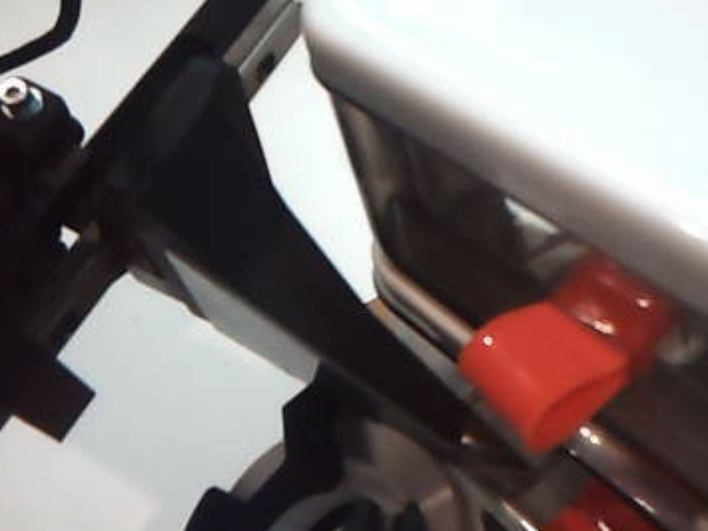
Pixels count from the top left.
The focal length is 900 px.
From this vantage point, how far off is point (76, 160) (mm)? Roughly 157 mm
distance from camera to point (196, 242) (mm)? Roughly 154 mm
For this image, determine the depth of point (659, 500). In mm, please. Roughly 124 mm
At what distance from the camera does point (6, 256) appear (mm)? Roughly 160 mm
whats closer to the camera point (52, 66) or point (194, 110) Point (194, 110)
I want to know how far point (403, 254) is from the camera. In mm, please. Roughly 162 mm
Estimate the true distance between point (194, 110) and point (196, 242). In mm, please. Roughly 26 mm
